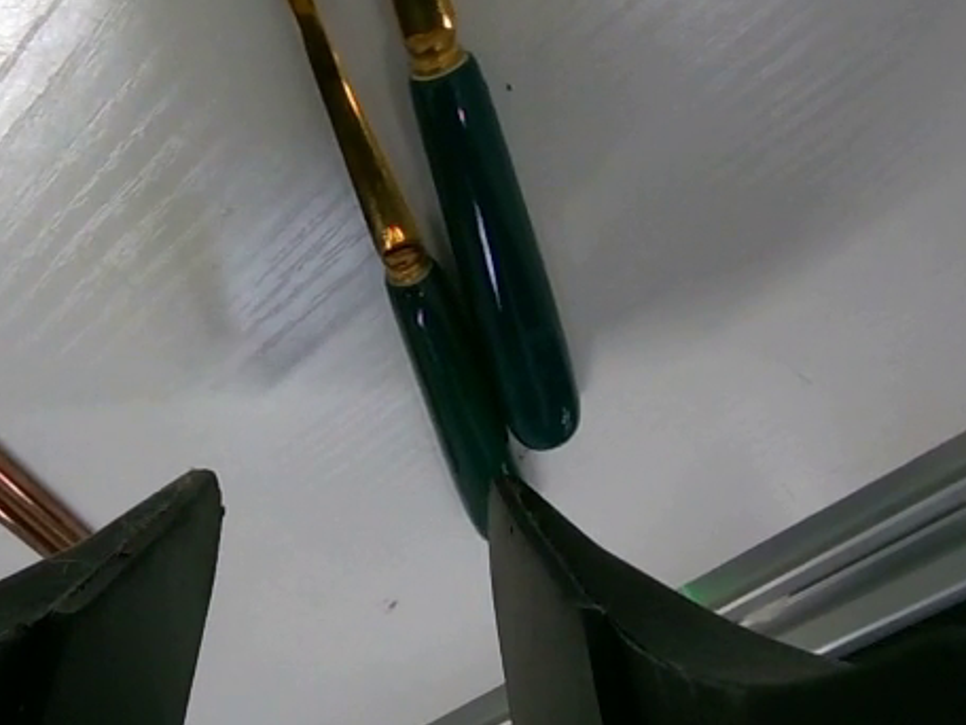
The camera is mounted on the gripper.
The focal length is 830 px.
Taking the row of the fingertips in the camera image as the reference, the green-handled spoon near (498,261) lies above it.
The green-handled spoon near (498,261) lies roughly 48 mm from the fingertips.
